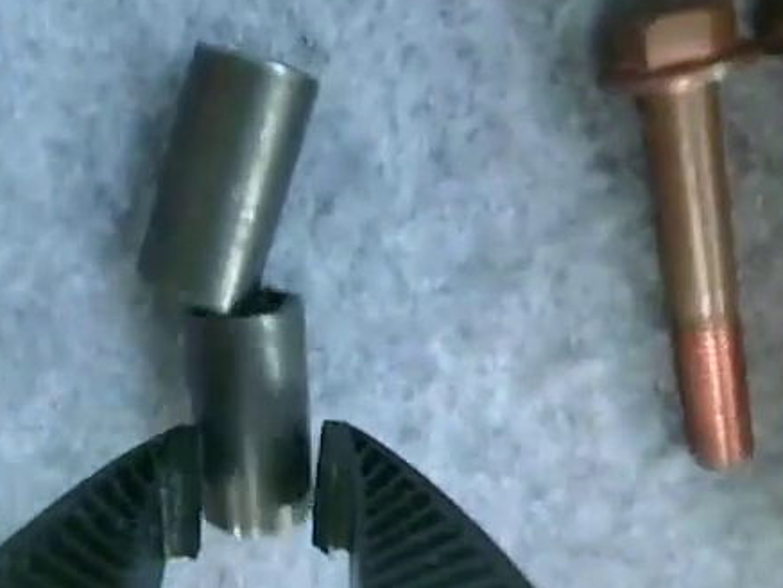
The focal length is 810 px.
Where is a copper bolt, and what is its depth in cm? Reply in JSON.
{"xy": [676, 56], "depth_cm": 12.1}
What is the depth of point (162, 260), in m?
0.118
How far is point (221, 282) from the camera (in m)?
0.116
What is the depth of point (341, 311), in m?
0.135
